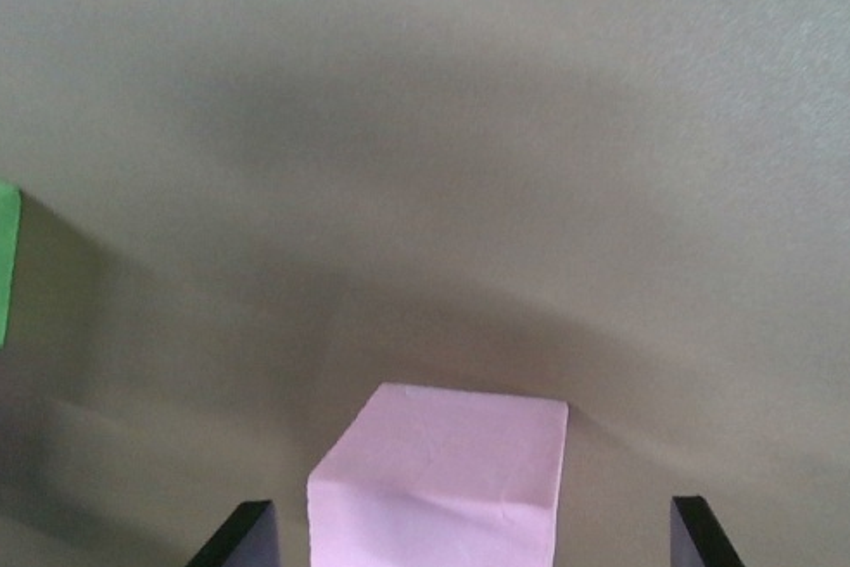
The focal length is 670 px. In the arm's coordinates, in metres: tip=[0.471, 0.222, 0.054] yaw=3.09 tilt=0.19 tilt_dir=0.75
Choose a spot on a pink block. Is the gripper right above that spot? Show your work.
Pink block: at (439, 547)
Going straight down, the gripper lands at: (476, 507)
Offset right in the picture ≈ -0.008 m
Offset up in the picture ≈ -0.005 m
Picture right, in the arm's axes = (cos(yaw), sin(yaw)) = (cos(3.09), sin(3.09)) = (-0.999, 0.052)
Picture up, in the arm's axes = (-sin(yaw), cos(yaw)) = (-0.052, -0.999)
Move = offset right * picture right + offset up * picture up = -0.008 * (-0.999, 0.052) + (-0.005) * (-0.052, -0.999) = (0.008, 0.005) m
New position = tip + move = (0.471, 0.222) + (0.008, 0.005) = (0.479, 0.227) m
Distance to move = sqrt(0.008^2 + 0.005^2) = 0.009 m
Lined up (within 0.02 m)? 0.009 < 0.02, so yes
